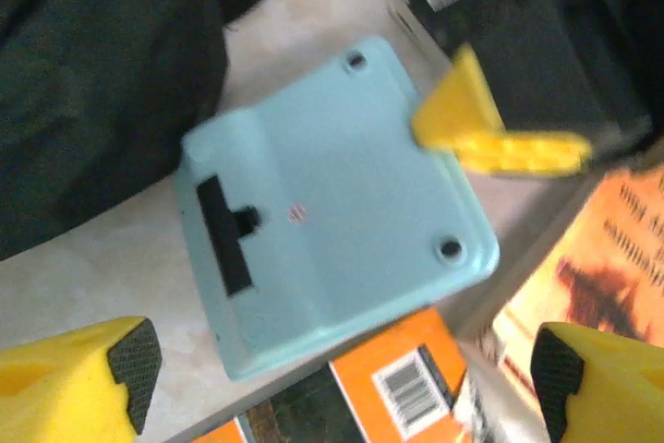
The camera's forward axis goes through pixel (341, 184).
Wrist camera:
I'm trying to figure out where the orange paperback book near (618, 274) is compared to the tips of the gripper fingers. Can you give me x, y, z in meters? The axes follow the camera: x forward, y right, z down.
0.141, 0.152, 0.015
